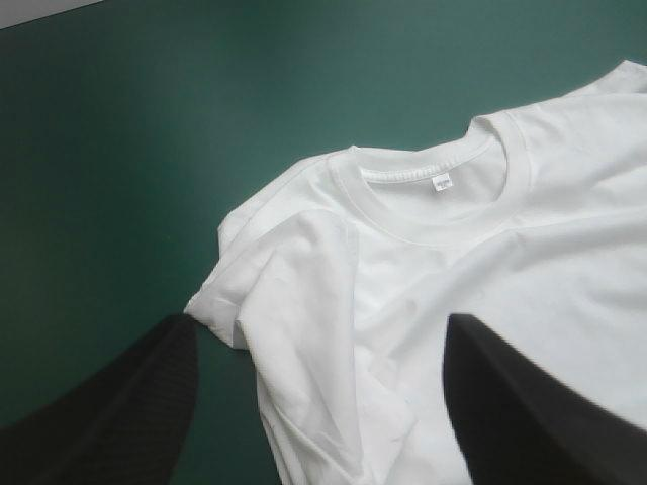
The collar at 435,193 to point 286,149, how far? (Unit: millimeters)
142 mm
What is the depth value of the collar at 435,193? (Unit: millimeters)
441 mm
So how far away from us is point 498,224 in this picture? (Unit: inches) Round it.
17 in
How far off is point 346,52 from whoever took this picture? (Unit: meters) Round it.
0.51 m
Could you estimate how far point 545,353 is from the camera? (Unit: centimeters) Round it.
39 cm
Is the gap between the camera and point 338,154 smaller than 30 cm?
No
